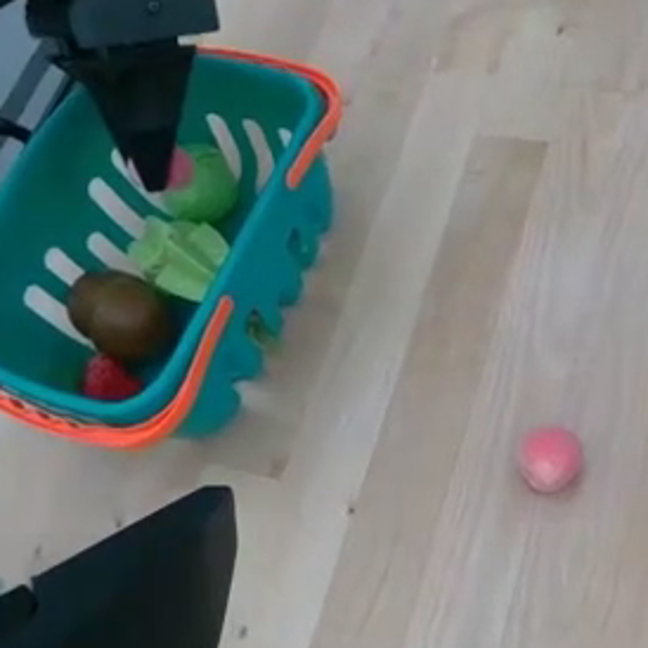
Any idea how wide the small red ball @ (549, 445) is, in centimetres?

My estimate is 3.0 centimeters.

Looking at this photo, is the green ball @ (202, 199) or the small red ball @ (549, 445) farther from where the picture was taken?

Farther: the green ball

